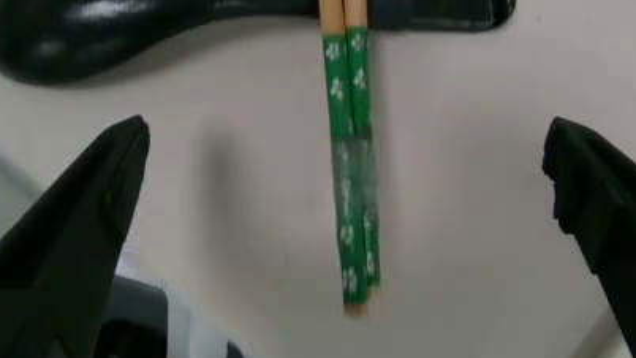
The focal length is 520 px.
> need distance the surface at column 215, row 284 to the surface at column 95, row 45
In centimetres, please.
8.0 centimetres.
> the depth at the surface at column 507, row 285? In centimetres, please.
17.4 centimetres.
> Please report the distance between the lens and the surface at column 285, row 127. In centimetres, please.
16.6 centimetres.
